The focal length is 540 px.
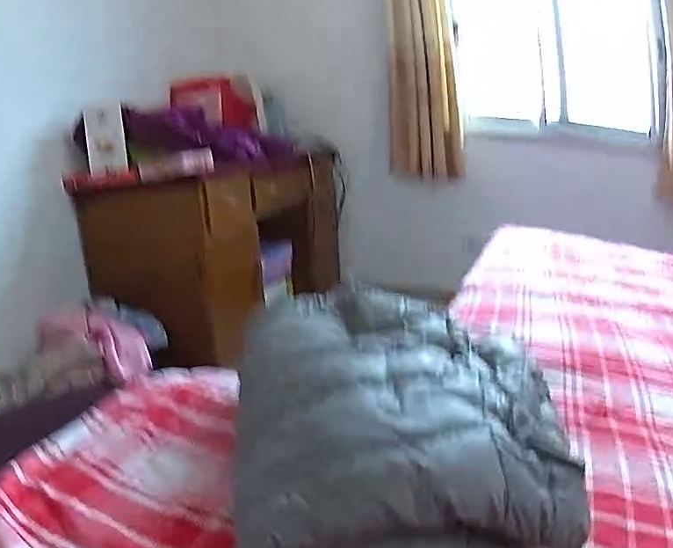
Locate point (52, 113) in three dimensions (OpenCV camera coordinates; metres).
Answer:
(-0.952, -0.622, 1.695)

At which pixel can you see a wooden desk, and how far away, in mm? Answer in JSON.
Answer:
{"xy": [206, 242], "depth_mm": 1666}

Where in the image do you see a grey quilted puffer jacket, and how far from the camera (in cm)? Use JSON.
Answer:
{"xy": [391, 437], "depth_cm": 33.2}

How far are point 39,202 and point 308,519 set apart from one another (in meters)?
1.721

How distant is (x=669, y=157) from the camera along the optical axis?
1.994 m

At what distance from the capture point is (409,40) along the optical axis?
7.369ft

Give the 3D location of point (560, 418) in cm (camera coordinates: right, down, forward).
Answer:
(23.5, 13.5, 52.1)

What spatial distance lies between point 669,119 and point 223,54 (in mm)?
2065

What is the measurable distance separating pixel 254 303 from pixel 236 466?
1.581 metres

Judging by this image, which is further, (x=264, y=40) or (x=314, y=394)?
(x=264, y=40)

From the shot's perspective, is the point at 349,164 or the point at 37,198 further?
the point at 349,164

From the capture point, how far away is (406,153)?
7.789ft

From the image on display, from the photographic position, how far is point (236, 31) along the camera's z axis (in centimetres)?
259.4

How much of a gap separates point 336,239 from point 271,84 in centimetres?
84.2

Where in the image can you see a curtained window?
(551, 40)

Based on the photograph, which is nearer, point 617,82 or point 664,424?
point 664,424

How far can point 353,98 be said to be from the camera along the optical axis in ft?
8.156

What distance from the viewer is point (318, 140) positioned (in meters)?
2.574

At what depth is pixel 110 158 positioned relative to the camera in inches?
68.04

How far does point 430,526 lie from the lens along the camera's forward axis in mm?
301
